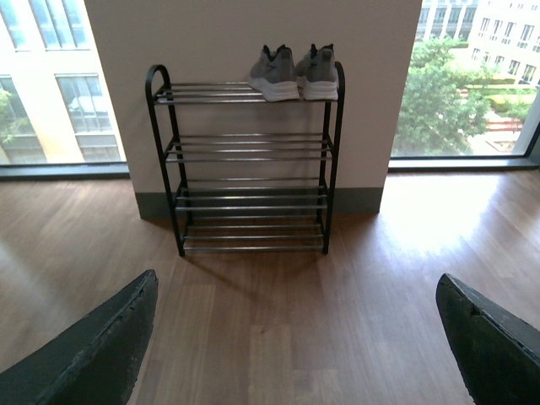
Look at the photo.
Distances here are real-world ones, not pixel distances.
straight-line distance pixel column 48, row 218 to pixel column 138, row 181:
385mm
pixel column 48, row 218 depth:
1248mm
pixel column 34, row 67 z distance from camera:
1314mm
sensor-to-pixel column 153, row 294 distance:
94mm
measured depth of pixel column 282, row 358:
783mm
